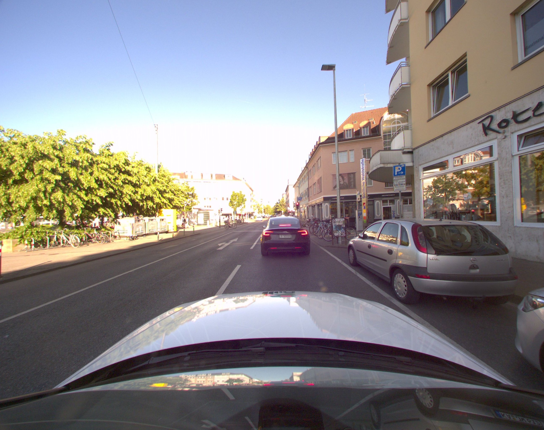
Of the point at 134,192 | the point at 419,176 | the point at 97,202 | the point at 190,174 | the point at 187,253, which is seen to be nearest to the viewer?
the point at 187,253

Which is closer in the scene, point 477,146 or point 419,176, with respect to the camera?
point 477,146

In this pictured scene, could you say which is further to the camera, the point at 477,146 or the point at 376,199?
the point at 376,199

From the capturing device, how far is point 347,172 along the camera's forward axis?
27404 millimetres

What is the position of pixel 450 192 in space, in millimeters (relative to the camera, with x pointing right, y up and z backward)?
(8063, 985, -9405)

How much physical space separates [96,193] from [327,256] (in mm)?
15002

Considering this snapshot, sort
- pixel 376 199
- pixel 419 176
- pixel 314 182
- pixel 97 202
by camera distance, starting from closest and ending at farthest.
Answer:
pixel 419 176 → pixel 97 202 → pixel 376 199 → pixel 314 182

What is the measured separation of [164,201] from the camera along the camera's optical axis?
20.3 meters

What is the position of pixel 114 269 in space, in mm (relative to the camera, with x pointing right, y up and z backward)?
(-5108, -1743, -6444)

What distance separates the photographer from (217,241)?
12.8m

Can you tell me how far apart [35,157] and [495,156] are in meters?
20.2

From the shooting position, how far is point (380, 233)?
4495 millimetres

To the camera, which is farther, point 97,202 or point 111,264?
point 97,202

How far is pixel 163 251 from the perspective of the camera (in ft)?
32.7

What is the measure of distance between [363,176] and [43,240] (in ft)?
72.7

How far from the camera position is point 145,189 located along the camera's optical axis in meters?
17.4

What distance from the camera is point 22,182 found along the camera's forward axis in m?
10.7

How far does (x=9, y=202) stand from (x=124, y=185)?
19.7ft

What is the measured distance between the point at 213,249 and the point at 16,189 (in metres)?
11.0

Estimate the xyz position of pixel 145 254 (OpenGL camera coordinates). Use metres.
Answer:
(-6.10, -1.86, -9.53)

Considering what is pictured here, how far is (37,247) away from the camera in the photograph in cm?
1080

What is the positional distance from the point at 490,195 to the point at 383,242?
18.7 feet

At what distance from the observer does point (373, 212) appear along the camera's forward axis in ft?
87.1
